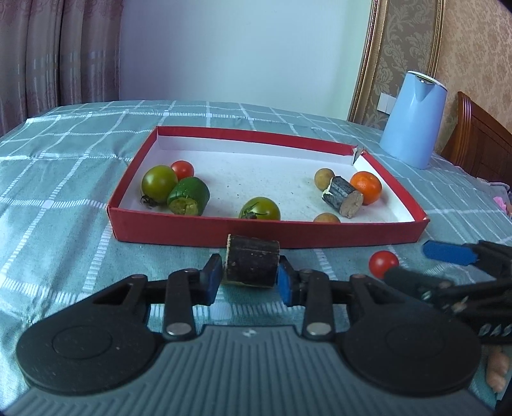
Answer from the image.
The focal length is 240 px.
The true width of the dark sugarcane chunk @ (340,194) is 3.1cm.
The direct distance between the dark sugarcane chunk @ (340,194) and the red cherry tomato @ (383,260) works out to 8.7cm.
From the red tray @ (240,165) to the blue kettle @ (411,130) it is 44.4cm.
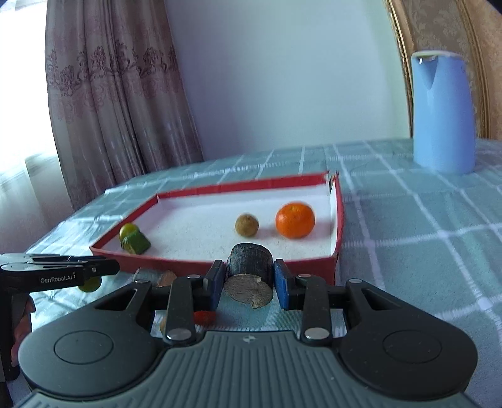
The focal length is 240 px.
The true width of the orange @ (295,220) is 4.3cm.
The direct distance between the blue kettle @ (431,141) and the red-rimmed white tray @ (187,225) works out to 46.1cm.
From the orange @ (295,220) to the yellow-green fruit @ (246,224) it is 6.0cm.
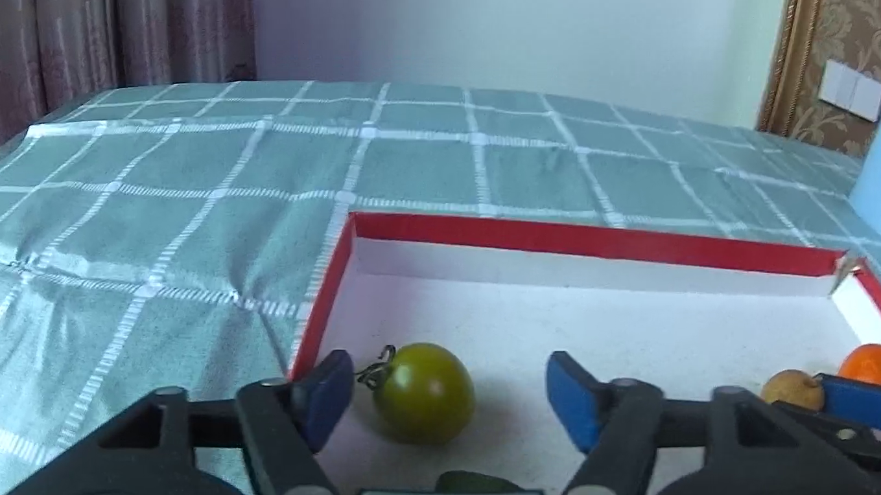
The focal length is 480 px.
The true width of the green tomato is 3.1cm.
